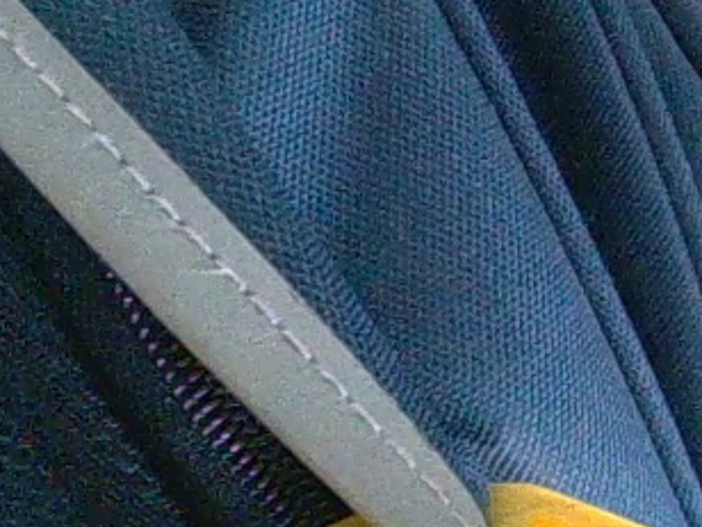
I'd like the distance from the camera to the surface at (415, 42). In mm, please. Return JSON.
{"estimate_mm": 106}
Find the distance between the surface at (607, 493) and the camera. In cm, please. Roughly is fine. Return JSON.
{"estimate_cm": 10}
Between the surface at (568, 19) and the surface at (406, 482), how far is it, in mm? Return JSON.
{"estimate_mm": 73}
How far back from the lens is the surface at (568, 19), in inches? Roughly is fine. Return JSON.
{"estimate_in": 5}
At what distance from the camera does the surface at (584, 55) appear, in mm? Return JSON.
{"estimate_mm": 119}
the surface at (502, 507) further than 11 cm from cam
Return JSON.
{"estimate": false}
